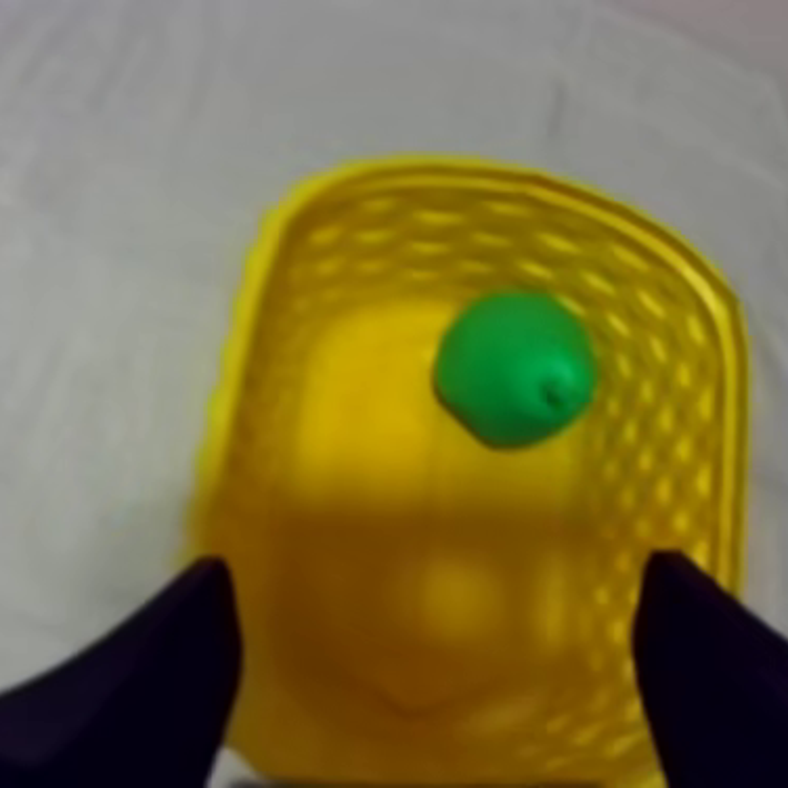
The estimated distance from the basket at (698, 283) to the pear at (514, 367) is 7 centimeters.
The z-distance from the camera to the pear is 30 centimeters.
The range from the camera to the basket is 28 centimeters.
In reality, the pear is 6 centimeters wide.
